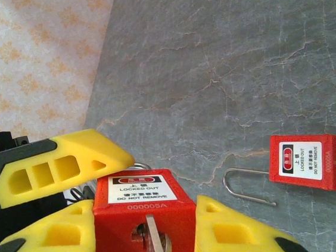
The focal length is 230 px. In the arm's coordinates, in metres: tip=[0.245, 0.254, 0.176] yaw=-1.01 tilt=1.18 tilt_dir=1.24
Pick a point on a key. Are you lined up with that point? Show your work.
Key: pixel (154, 240)
Spot straight below the gripper: (322, 209)
Error right in the image ≈ 0.019 m, after correcting for the viewing angle (in raw pixels, the point is left of the landing spot)
Error up in the image ≈ -0.008 m
Image right, in the arm's axes = (cos(yaw), sin(yaw)) = (cos(-1.01), sin(-1.01)) = (0.532, -0.847)
Image up, in the arm's axes = (-sin(yaw), cos(yaw)) = (0.847, 0.532)
Move = error right * image right + error up * image up = 0.019 * (0.532, -0.847) + (-0.008) * (0.847, 0.532) = (0.003, -0.020) m
Goal = tip + move = (0.245, 0.254) + (0.003, -0.020) = (0.248, 0.234) m
Distance to move = sqrt(0.003^2 + (-0.020)^2) = 0.02022 m
Lined up (within 0.02 m)? 0.02022 >= 0.02, so no
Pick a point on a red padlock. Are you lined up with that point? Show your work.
Red padlock: pixel (142, 212)
Spot straight below the gripper: (322, 209)
Error right in the image ≈ 0.012 m, after correcting for the viewing angle (in raw pixels, the point is left of the landing spot)
Error up in the image ≈ 0.000 m
Image right, in the arm's axes = (cos(yaw), sin(yaw)) = (cos(-1.01), sin(-1.01)) = (0.532, -0.847)
Image up, in the arm's axes = (-sin(yaw), cos(yaw)) = (0.847, 0.532)
Move = error right * image right + error up * image up = 0.012 * (0.532, -0.847) + 0.000 * (0.847, 0.532) = (0.006, -0.010) m
Goal = tip + move = (0.245, 0.254) + (0.006, -0.010) = (0.251, 0.244) m
Distance to move = sqrt(0.006^2 + (-0.010)^2) = 0.012 m
Lined up (within 0.02 m)? 0.012 < 0.02, so yes
